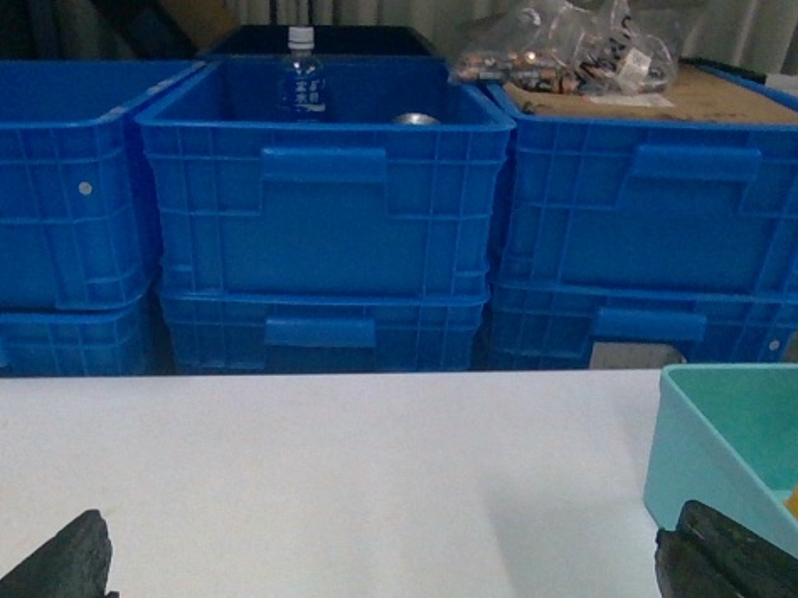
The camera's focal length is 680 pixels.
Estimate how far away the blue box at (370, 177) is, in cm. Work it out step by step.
Real span ≈ 28.9 cm
Opposite edges: (155, 177), (495, 177)
Span in pixels = 495 - 155 = 340 px
Distance from the camera = focal length * real span / span in pixels = 680 * 28.9 / 340 = 57.8 cm
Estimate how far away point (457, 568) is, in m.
0.417
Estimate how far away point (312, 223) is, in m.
0.597
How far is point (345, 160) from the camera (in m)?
0.551
